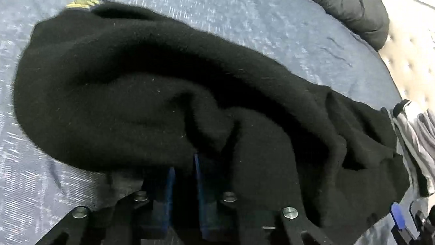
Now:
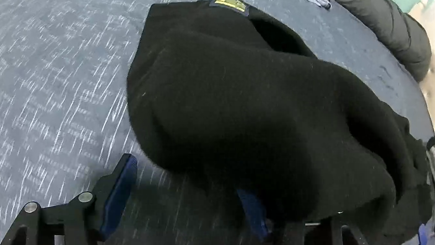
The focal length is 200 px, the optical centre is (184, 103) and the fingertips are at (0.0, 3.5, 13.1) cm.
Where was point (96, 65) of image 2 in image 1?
out of view
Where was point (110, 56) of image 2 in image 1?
out of view
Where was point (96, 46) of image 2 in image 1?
out of view
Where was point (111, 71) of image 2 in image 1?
out of view
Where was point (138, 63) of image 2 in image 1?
[12, 84]
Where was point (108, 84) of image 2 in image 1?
out of view
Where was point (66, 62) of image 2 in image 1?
out of view
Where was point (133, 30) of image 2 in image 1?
[16, 51]
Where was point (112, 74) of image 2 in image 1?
out of view
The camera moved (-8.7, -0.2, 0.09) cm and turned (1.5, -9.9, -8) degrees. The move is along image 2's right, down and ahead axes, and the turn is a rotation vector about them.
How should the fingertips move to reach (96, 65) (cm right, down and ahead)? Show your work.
Same point in image 1: out of view, so can't triangulate
Estimated depth ≈ 14.4 cm
Right of the camera ≈ -6.8 cm
Down from the camera ≈ -3.0 cm
From the fingertips = (right, down, depth) - fingertips = (-6.8, -3.0, 14.4) - (0.0, 3.5, 13.1) = (-6.8, -6.5, 1.3) cm
Between the fingers? no
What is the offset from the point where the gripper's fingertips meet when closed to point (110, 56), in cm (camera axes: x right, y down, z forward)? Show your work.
Same point in image 1: out of view, so can't triangulate
Estimated depth ≈ 15.1 cm
Right of the camera ≈ -6.0 cm
Down from the camera ≈ -3.9 cm
From the fingertips = (right, down, depth) - fingertips = (-6.0, -3.9, 15.1) - (0.0, 3.5, 13.1) = (-6.0, -7.4, 2.0) cm
Between the fingers? no
